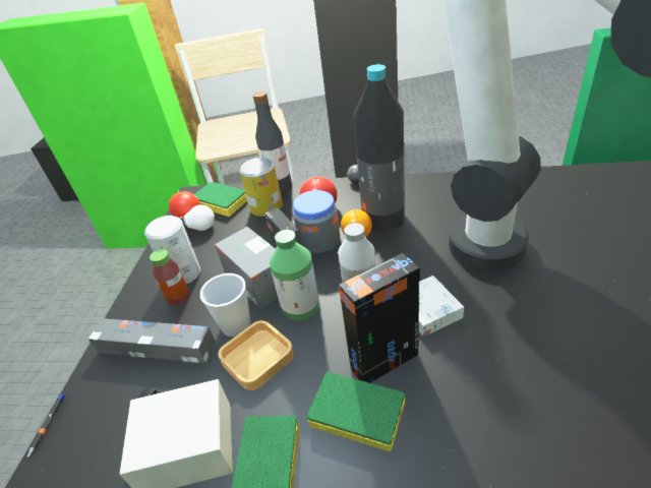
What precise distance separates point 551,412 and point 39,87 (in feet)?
6.874

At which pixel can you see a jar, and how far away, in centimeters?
[316,221], 84.1 centimeters

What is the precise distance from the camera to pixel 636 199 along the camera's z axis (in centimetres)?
90.4

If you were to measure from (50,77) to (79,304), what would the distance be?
98.0cm

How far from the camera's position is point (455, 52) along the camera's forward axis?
0.645m

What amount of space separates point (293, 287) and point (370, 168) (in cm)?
27.0

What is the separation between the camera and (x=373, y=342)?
0.610 meters

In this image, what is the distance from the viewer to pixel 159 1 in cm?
218.1

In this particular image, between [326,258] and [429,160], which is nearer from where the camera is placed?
[326,258]

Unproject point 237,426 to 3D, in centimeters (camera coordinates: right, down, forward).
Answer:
(-12.2, 25.2, 63.5)

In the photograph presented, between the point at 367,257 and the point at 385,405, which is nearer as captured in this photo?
the point at 385,405

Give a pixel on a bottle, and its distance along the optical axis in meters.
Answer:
[272,140], 0.986 meters

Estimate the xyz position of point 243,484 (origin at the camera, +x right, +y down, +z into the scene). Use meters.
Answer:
(-0.097, 0.286, 0.546)

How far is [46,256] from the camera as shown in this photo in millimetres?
2424

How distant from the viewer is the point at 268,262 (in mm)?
774

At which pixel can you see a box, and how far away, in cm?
(249, 264), 77.6 cm

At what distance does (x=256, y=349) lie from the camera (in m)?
0.730

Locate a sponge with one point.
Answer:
[357,411]

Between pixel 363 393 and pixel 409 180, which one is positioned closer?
pixel 363 393

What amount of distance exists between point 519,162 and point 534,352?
288 millimetres

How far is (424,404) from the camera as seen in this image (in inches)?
24.71
